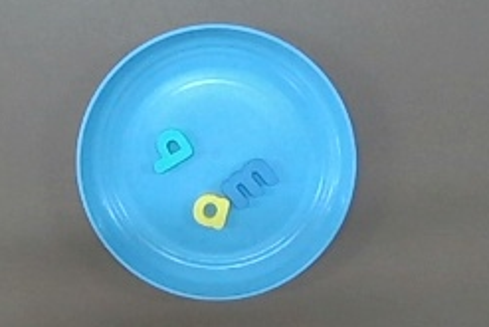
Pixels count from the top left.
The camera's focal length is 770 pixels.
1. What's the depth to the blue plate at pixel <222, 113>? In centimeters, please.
55.8
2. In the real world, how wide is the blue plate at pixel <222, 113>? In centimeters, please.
19.6
